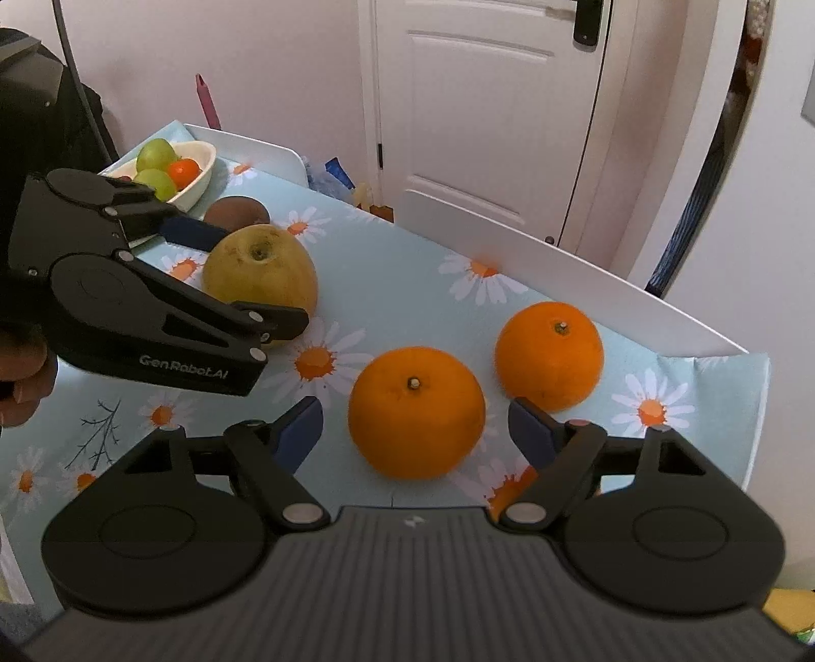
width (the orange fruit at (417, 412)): 2 inches
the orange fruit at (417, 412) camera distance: 6 inches
